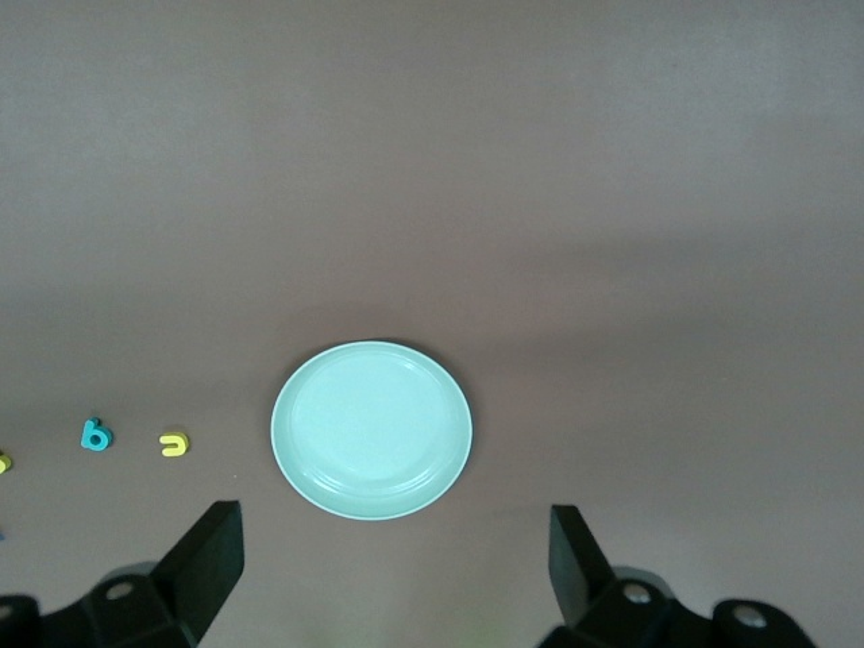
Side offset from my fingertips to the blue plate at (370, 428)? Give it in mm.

52 left

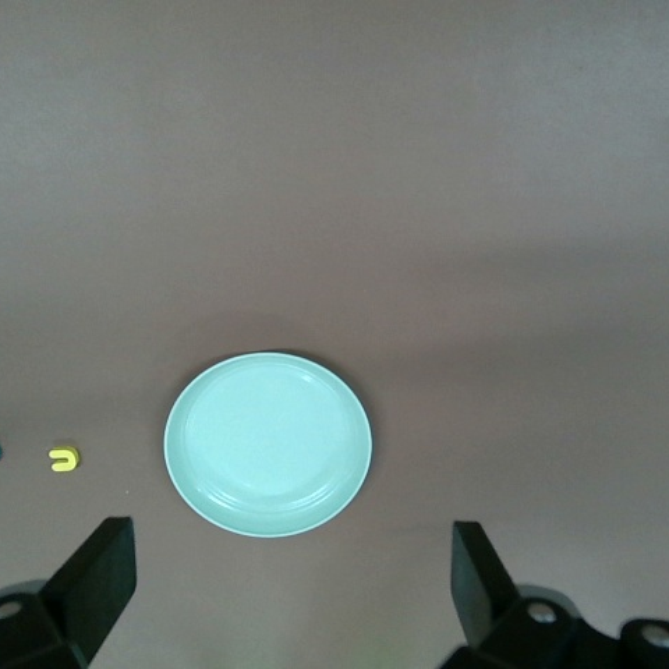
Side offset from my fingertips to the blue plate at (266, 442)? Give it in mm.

52 left

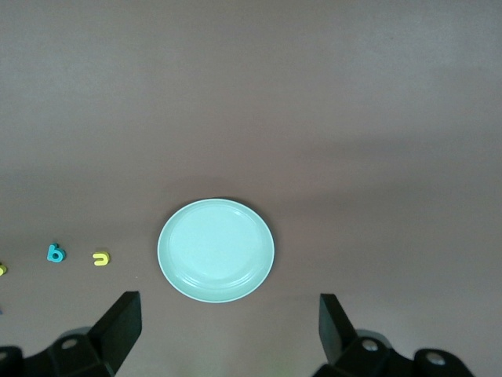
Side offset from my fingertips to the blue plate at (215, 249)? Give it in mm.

52 left

